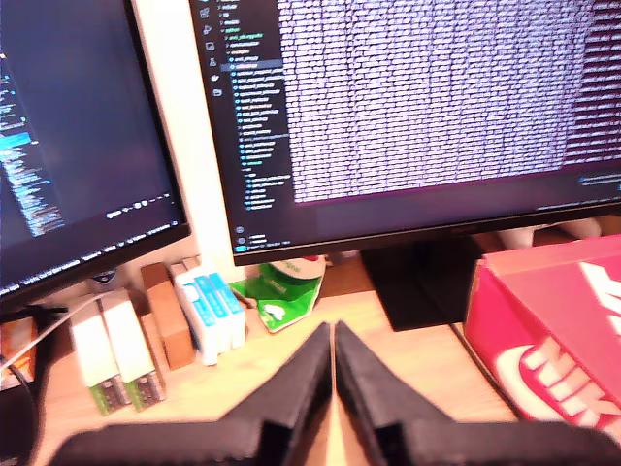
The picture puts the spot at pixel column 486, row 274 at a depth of 47 cm.
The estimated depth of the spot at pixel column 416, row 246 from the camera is 68 cm.
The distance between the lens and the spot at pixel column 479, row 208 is 52 cm.
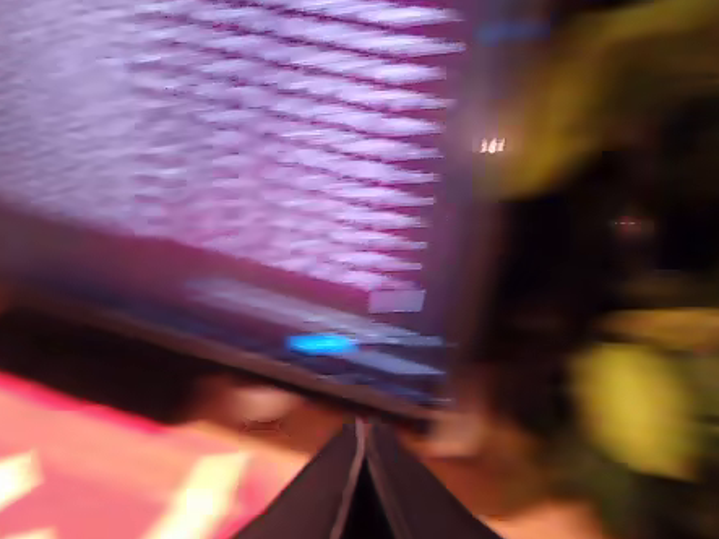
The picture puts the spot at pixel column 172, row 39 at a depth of 31 cm.
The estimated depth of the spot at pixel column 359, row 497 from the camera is 11 cm.
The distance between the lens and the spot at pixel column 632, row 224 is 38 cm.
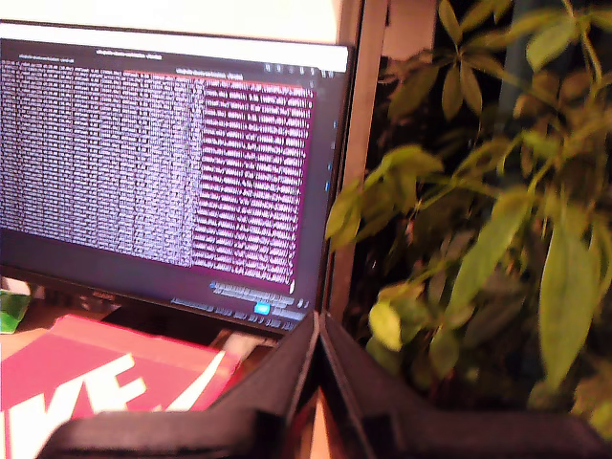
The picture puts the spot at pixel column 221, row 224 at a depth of 49 cm.
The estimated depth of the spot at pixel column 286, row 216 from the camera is 47 cm.
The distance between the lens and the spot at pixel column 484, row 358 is 43 cm.
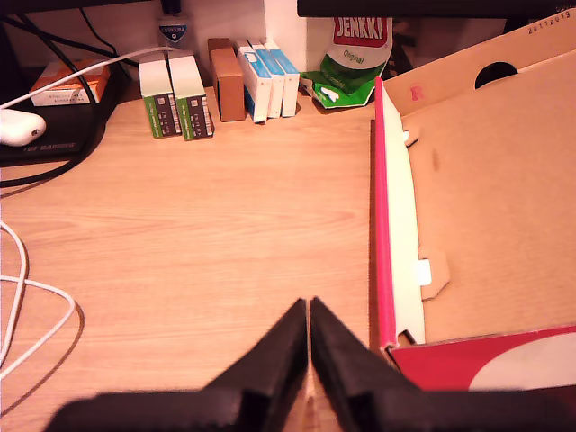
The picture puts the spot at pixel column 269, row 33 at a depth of 55 cm.
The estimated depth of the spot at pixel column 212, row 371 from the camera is 24 cm.
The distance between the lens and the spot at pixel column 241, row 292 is 28 cm.
